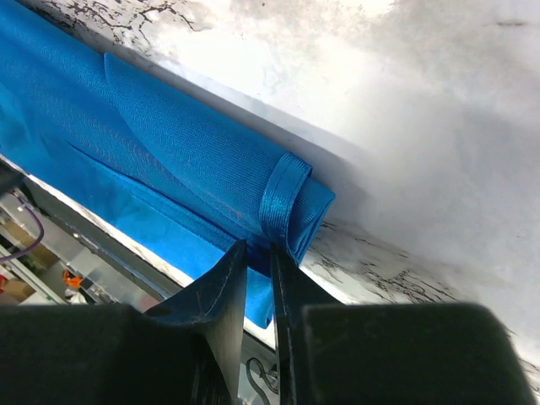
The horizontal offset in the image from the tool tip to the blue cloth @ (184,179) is 3 cm left.
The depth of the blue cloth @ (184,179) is 13 cm.
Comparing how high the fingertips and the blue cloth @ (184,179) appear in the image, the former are lower.
